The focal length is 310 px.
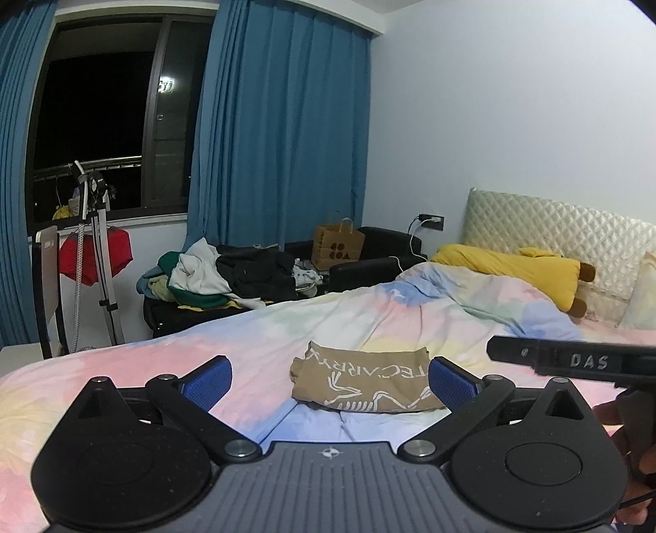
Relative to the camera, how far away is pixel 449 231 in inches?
68.39

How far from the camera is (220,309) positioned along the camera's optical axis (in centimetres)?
131.6

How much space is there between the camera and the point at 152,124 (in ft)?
4.724

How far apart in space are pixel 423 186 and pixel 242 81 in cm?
131.5

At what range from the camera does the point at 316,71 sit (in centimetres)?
175.7

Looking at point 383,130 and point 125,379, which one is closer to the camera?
point 125,379

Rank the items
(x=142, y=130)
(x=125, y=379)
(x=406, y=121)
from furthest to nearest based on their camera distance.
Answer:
(x=406, y=121) → (x=142, y=130) → (x=125, y=379)

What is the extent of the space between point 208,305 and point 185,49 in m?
1.664

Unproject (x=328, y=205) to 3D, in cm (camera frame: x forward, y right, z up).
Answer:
(215.1, -1.7, 57.4)

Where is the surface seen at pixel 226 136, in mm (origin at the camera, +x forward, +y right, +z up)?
(1571, -610, 873)

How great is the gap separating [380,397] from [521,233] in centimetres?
117.9

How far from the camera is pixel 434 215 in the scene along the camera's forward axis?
1.793 metres

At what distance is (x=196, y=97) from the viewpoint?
5.073 ft

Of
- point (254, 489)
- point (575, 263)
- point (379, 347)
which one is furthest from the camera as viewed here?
point (575, 263)

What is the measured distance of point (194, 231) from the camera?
1653 mm

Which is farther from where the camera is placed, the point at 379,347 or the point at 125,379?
the point at 379,347

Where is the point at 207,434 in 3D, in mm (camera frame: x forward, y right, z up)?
(64, -30, -36)

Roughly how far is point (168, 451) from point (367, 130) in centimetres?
242.0

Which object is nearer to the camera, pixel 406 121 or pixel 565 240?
pixel 565 240

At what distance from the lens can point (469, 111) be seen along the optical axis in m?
1.427

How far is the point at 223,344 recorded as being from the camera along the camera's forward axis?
0.703 meters

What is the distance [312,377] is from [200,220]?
139.3cm

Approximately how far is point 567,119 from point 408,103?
1095 mm
